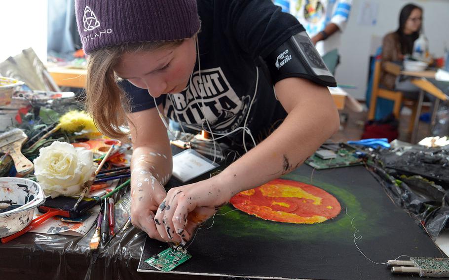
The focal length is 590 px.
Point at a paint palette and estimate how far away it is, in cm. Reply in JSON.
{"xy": [98, 145], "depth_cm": 133.3}
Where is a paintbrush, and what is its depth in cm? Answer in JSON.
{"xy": [92, 182], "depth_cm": 113.7}
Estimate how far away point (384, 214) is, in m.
1.122
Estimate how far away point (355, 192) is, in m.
1.206
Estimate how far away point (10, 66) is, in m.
1.613
